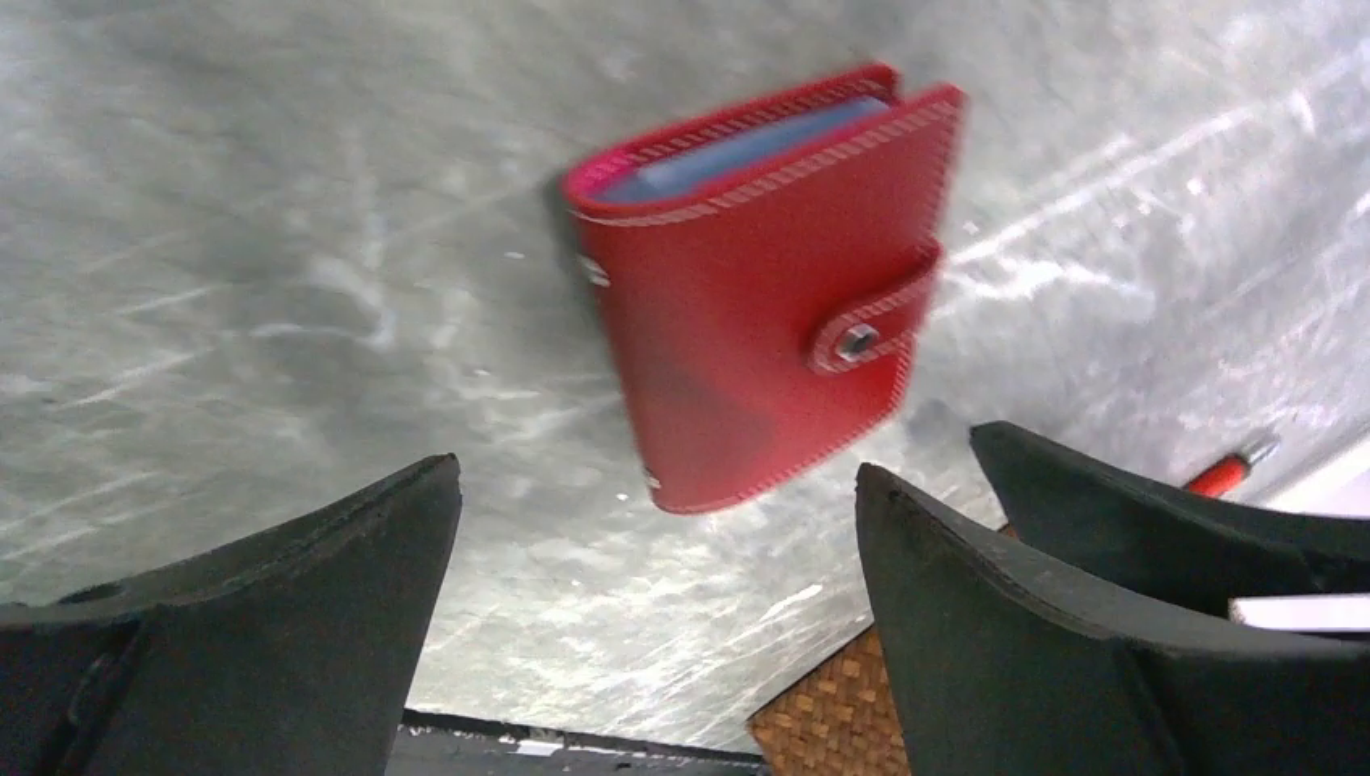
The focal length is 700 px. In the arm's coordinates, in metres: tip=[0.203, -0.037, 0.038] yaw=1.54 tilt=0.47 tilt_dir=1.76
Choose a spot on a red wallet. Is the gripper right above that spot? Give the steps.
Red wallet: pixel (763, 267)
Going straight down, the gripper lands at: (597, 374)
Offset right in the image: about 0.028 m
Offset up in the image: about 0.039 m
Image right, in the arm's axes = (cos(yaw), sin(yaw)) = (cos(1.54), sin(1.54)) = (0.031, 1.000)
Image up, in the arm's axes = (-sin(yaw), cos(yaw)) = (-1.000, 0.031)
Move = offset right * image right + offset up * image up = 0.028 * (0.031, 1.000) + 0.039 * (-1.000, 0.031) = (-0.038, 0.029) m
New position = tip + move = (0.203, -0.037) + (-0.038, 0.029) = (0.165, -0.008) m
Distance to move = sqrt((-0.038)^2 + 0.029^2) = 0.048 m
Lined up (within 0.02 m)? 0.048 >= 0.02, so no
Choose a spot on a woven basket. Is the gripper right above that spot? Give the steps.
Woven basket: pixel (824, 731)
Going straight down, the gripper lands at: (597, 374)
Offset right in the image: about 0.107 m
Offset up in the image: about -0.310 m
Image right, in the arm's axes = (cos(yaw), sin(yaw)) = (cos(1.54), sin(1.54)) = (0.031, 1.000)
Image up, in the arm's axes = (-sin(yaw), cos(yaw)) = (-1.000, 0.031)
Move = offset right * image right + offset up * image up = 0.107 * (0.031, 1.000) + (-0.310) * (-1.000, 0.031) = (0.313, 0.097) m
New position = tip + move = (0.203, -0.037) + (0.313, 0.097) = (0.516, 0.060) m
Distance to move = sqrt(0.313^2 + 0.097^2) = 0.328 m
Lined up (within 0.02 m)? 0.328 >= 0.02, so no
